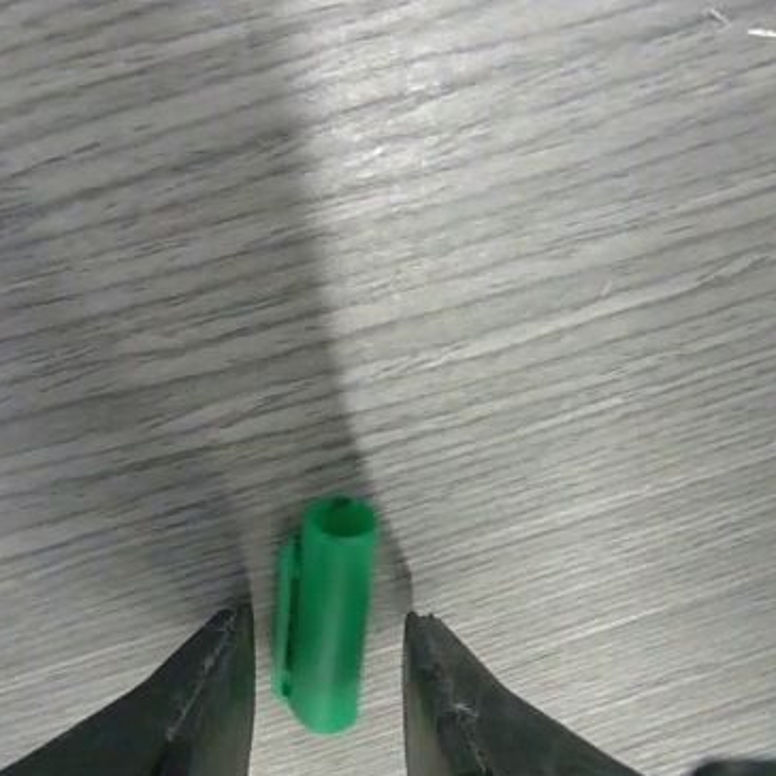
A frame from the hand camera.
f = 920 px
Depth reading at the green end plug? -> 135 millimeters
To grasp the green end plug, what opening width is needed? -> 14 millimeters
